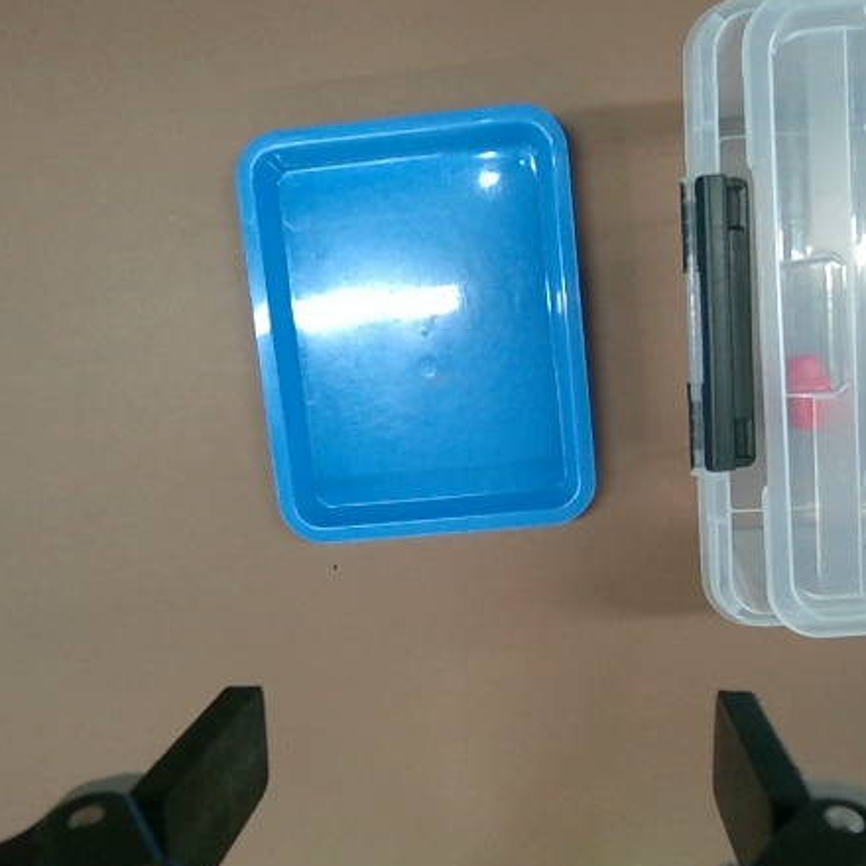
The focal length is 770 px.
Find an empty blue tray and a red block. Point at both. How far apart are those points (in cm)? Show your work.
Empty blue tray: at (426, 321), depth ≈ 63.6 cm
Red block: at (807, 386), depth ≈ 48.6 cm
Gap in the image plane ≈ 27.3 cm
Depth gap = 63.6 - 48.6 = 15.0 cm
Distance = √(gap in the image plane² + depth gap²) = √(27.3² + 15.0²) = 31.1 cm
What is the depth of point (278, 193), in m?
0.624
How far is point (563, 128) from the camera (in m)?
0.614
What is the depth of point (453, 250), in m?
0.627
